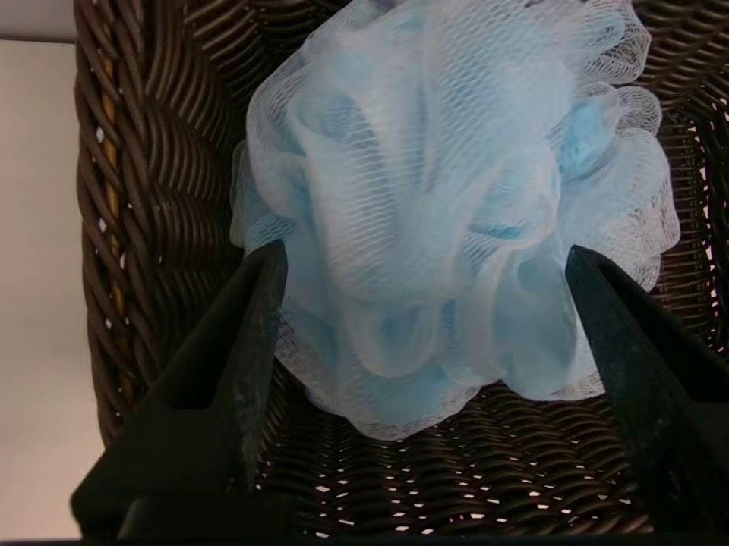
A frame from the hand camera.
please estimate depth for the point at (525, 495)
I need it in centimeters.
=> 16.3 cm.
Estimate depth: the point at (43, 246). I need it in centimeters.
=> 21.9 cm.
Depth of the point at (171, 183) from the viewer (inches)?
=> 5.9 in.
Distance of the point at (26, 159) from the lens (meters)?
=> 0.220 m.
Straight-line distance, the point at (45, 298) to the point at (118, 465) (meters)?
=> 0.184 m.
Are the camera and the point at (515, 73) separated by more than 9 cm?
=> Yes.
